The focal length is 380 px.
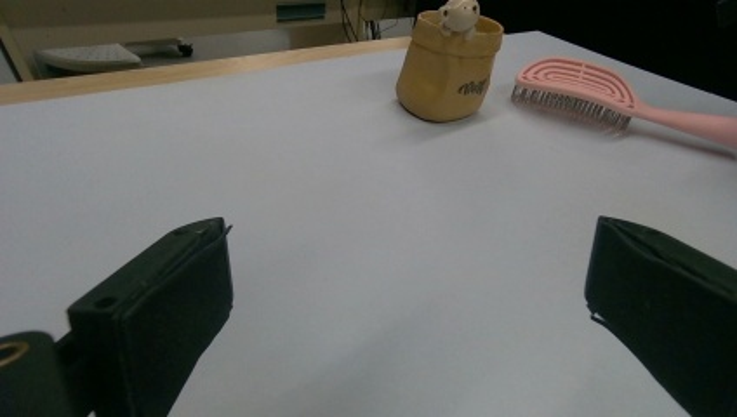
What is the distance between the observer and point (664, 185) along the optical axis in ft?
1.000

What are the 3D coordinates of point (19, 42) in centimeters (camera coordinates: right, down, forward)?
(-96.3, -45.9, 103.6)

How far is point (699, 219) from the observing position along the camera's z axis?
0.892 feet

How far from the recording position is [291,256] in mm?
203

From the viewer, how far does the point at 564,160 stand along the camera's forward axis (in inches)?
12.44

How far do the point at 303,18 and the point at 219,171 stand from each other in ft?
4.725

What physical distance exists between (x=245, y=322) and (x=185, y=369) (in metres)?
0.105

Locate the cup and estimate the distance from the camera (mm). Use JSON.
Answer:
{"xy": [447, 73], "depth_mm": 310}

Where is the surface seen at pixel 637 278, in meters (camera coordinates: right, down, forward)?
(0.055, 0.014, 0.077)

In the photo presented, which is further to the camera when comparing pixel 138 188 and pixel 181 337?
pixel 138 188

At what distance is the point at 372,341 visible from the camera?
0.170 meters

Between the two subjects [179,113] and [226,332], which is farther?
[179,113]

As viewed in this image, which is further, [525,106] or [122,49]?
[122,49]

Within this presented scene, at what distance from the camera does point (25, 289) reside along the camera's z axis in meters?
0.170

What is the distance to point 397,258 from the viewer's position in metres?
0.210

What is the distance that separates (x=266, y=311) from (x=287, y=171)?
0.114 m

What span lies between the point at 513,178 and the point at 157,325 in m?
0.271

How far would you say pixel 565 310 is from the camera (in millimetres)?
195
